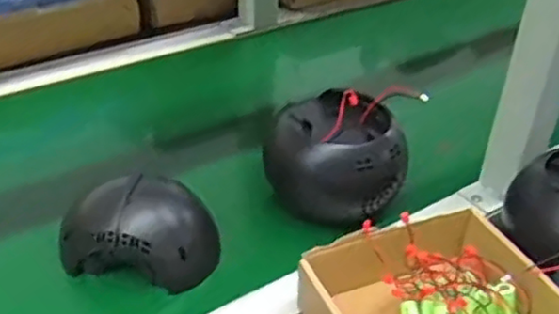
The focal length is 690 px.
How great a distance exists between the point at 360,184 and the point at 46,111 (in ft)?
1.87

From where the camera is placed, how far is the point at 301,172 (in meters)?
0.63

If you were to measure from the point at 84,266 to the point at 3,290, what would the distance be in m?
0.13

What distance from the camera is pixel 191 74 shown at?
0.98 m

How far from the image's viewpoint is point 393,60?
1412 mm

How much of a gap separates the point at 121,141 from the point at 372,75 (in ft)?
1.50

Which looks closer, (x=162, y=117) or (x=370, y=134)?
(x=370, y=134)

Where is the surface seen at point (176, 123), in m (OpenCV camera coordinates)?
(-0.152, -0.049, 1.022)

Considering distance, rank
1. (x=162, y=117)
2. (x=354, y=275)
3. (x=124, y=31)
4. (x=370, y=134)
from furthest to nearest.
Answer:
(x=162, y=117), (x=124, y=31), (x=370, y=134), (x=354, y=275)

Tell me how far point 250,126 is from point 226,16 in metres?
0.16

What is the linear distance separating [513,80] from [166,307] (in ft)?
1.33

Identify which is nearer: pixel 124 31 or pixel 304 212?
pixel 304 212

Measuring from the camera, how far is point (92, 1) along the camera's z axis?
86.0cm

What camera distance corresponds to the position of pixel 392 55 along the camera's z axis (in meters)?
1.40

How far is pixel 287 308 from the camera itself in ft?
1.77

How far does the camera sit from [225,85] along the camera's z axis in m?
0.99

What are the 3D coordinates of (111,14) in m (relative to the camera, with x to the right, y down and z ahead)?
(-0.213, -0.181, 0.889)

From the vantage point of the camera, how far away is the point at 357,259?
0.53m

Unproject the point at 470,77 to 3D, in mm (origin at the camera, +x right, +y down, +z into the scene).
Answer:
(319, -133, 1141)

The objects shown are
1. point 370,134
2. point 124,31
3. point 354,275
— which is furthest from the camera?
point 124,31

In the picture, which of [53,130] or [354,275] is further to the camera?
[53,130]

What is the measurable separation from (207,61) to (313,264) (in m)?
0.51

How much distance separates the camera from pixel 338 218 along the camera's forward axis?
0.64 m
